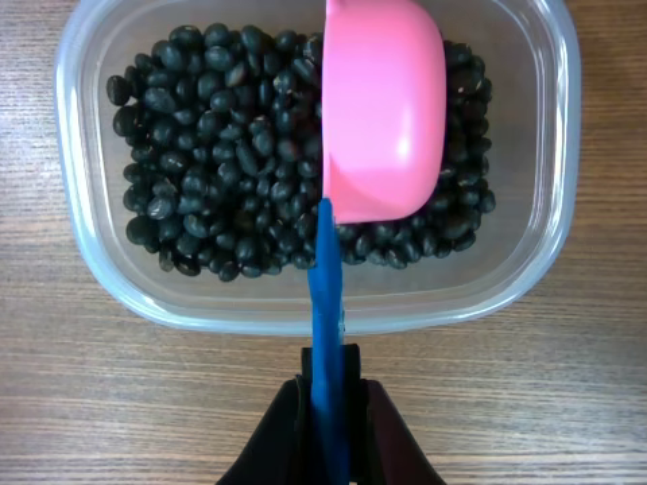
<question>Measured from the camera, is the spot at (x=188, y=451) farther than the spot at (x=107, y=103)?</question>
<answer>yes</answer>
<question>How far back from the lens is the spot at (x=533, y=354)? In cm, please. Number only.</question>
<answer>21.9</answer>
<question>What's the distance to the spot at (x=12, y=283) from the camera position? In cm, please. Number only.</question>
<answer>22.6</answer>
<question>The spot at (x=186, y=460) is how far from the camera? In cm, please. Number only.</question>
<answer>23.9</answer>
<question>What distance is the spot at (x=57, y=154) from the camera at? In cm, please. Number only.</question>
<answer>21.3</answer>
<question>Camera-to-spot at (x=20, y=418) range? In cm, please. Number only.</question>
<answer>23.9</answer>
